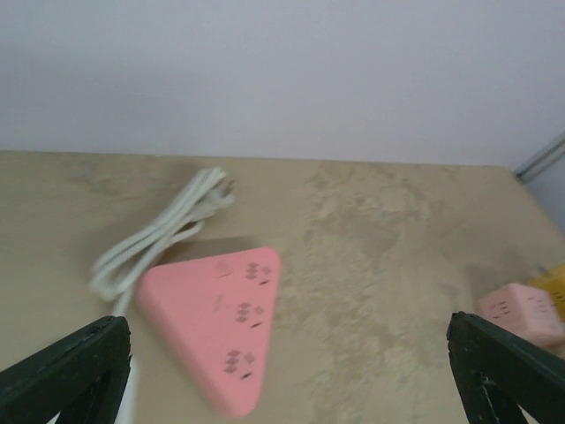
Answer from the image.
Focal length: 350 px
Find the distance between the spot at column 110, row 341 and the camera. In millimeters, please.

Around 83 millimeters.

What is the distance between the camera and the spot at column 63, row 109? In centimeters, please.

32.6 centimeters or so.

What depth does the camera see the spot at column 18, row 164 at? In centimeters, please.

I'd say 33.7 centimeters.

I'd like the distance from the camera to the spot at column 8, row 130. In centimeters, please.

Estimated at 32.6 centimeters.

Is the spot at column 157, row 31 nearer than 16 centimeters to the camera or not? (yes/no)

No

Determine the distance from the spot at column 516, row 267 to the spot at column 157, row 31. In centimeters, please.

Around 58.5 centimeters, point to point.

